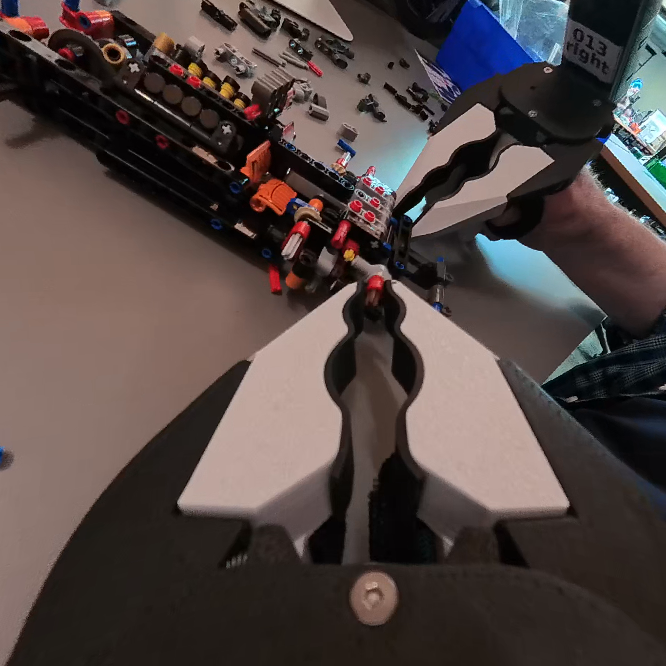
1. Would you say the blue bin @ [479, 47] lies more than 26 cm from where the camera is? Answer yes or no.
yes
2. Camera-to-point [125, 435] range?
12.6 cm
3. What depth does the camera see point [379, 130] at?
35.8 cm
4. what is distance between point [168, 497] and the blue bin @ [479, 47]
76.4 cm
5. Point [248, 134] and point [115, 471]: distance?
14.2 cm
6. i need the depth for point [569, 290]
40.0 cm
7. Measure point [569, 290] to point [379, 130], straight line.
26.1 cm
